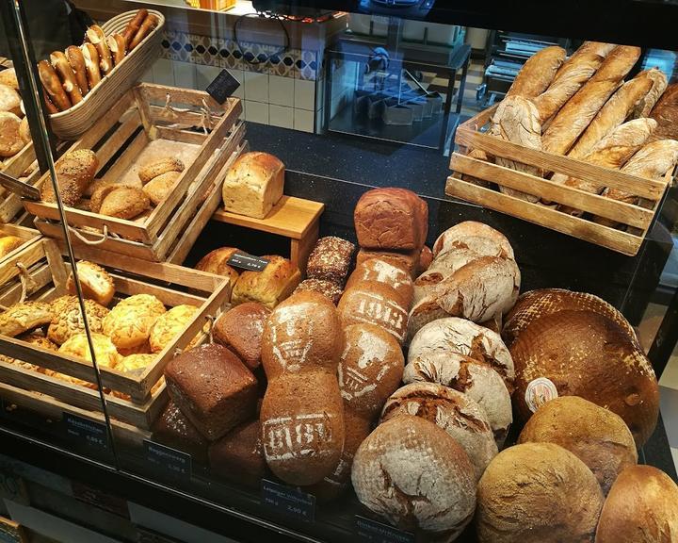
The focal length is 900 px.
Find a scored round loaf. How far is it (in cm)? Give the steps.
Location: (588, 367)
Endpoints: (520, 335), (657, 401)
Apparent size = √((657 - 520)² + (401 - 335)²) = 152 px
Actual size ≈ 30.4 cm
Distance = focal length · actual size / apparent size = 900 · 30.4 / 152 = 180.0 cm
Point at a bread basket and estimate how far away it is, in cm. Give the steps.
Location: (110, 81)
Endpoints: (63, 139), (163, 15)
Apparent size = √((163 - 63)² + (139 - 15)²) = 159 px
Actual size ≈ 38.4 cm
Distance = focal length · actual size / apparent size = 900 · 38.4 / 159 = 217.4 cm
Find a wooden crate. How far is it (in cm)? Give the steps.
Location: (553, 189)
Endpoints: (453, 156), (651, 222)
Apparent size = √((651 - 453)² + (222 - 156)²) = 209 px
Actual size ≈ 45.4 cm
Distance = focal length · actual size / apparent size = 900 · 45.4 / 209 = 195.5 cm
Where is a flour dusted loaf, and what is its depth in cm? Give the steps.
Location: (537, 497)
Endpoints: (477, 499), (602, 495)
Apparent size = √((602 - 477)² + (499 - 495)²) = 125 px
Actual size ≈ 21.4 cm
Distance = focal length · actual size / apparent size = 900 · 21.4 / 125 = 154.1 cm
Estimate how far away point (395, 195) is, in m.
2.049
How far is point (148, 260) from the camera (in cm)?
211.1
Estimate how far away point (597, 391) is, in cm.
176.3
